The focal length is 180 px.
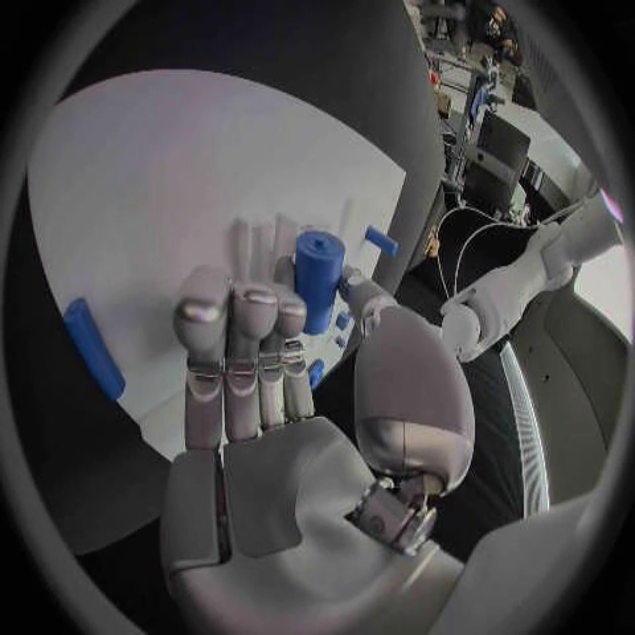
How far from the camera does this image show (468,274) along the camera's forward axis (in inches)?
78.27

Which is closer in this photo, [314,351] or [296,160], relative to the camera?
[296,160]

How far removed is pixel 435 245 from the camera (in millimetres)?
1664

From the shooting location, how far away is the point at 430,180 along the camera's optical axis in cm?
36.9

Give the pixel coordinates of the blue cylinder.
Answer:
[318,277]

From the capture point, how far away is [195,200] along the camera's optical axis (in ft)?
0.24

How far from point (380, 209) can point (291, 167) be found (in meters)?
0.17

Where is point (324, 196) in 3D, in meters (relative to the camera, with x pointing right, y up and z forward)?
(0.010, 0.084, 0.141)

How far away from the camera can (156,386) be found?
0.335 ft

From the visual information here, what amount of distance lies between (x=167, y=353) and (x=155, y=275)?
0.163 feet

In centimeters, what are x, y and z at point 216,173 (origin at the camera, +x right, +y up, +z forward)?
(-5.1, 6.1, 7.5)

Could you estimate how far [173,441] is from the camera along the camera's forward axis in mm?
139

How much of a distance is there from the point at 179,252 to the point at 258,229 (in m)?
0.05

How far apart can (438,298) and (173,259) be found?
10.089ft

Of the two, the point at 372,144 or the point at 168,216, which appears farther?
the point at 372,144

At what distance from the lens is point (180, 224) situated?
2.90 inches

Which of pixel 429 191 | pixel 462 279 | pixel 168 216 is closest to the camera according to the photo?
pixel 168 216

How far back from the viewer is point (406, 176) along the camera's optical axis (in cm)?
24.9
